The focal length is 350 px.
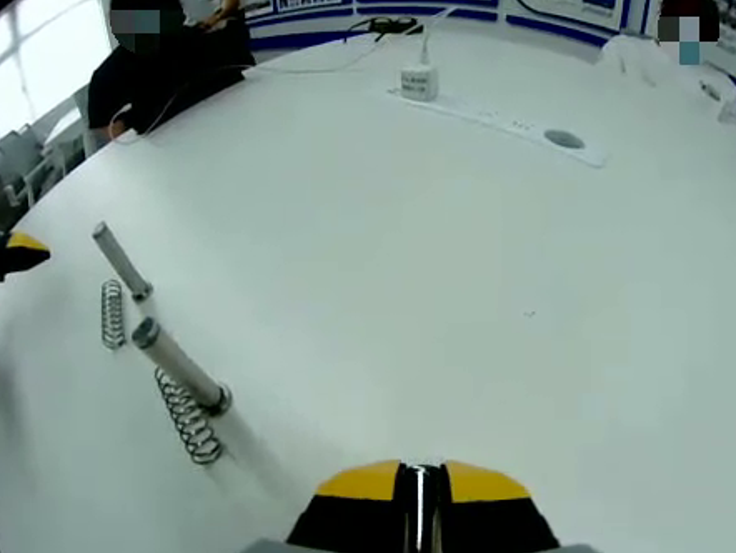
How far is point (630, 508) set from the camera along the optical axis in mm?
85

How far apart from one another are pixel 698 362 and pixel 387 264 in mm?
181

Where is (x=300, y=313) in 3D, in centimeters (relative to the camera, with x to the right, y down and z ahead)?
(-3.4, 1.8, 17.3)

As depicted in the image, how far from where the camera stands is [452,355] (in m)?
0.147

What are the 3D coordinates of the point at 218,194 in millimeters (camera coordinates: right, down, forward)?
(-125, -69, 269)

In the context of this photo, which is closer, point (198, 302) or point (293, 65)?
point (198, 302)

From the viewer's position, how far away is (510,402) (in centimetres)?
12.8

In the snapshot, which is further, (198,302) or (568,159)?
(568,159)

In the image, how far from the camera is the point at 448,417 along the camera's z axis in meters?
0.128

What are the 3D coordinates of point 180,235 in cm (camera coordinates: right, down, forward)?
(-14.2, -3.2, 23.8)

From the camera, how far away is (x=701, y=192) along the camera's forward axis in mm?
220

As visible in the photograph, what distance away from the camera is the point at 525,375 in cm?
13.5

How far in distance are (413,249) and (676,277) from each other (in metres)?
0.170

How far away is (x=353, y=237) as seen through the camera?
0.208 metres

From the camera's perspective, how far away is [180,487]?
0.385 ft

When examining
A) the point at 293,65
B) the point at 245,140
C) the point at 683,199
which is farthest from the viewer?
the point at 293,65

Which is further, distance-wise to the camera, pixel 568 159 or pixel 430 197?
pixel 568 159

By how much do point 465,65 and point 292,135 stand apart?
0.344m

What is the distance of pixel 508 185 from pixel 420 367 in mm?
156

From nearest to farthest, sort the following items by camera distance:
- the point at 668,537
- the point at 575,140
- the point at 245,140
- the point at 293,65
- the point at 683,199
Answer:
the point at 668,537 → the point at 683,199 → the point at 575,140 → the point at 245,140 → the point at 293,65

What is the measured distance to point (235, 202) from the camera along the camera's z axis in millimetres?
256

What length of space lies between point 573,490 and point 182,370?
156 millimetres

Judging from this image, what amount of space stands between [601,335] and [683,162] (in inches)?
12.26
